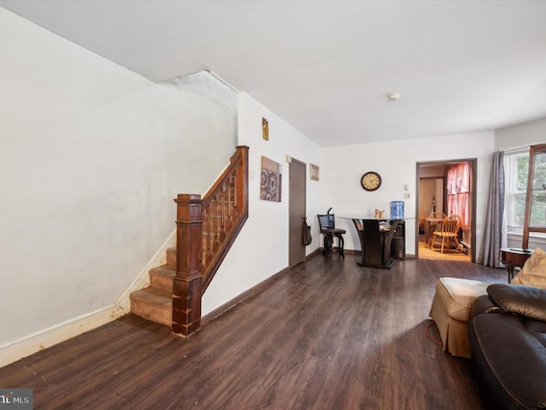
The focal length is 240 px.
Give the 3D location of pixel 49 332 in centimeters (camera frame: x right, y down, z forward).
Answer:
(-192, 109, 206)

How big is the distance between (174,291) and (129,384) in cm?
75

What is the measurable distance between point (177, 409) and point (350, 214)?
525cm

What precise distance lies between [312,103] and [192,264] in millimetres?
2726

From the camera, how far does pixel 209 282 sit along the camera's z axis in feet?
8.14

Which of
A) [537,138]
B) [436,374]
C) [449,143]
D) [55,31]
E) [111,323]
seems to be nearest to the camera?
[436,374]

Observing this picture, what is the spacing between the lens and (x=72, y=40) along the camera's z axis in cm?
211

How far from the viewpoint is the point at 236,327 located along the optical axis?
2.36 m

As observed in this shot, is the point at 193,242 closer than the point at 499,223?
Yes

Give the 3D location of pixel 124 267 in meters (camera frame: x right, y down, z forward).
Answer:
(-1.66, 0.69, 2.68)

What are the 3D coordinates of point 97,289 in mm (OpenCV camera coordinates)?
(-1771, 849, 2424)

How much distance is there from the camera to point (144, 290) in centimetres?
280

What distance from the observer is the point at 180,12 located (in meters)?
1.79

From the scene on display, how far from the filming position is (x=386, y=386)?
5.20ft

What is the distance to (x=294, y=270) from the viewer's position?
14.3 feet

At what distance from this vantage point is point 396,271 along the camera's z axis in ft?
14.1

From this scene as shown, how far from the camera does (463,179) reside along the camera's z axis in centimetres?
622

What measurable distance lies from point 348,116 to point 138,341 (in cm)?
411

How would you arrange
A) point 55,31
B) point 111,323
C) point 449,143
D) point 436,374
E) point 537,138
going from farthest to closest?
point 449,143 > point 537,138 > point 111,323 > point 55,31 > point 436,374

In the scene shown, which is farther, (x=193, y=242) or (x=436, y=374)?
(x=193, y=242)

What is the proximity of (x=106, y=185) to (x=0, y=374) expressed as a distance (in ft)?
5.26

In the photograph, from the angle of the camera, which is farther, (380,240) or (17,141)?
(380,240)

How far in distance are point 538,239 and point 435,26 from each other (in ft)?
14.0
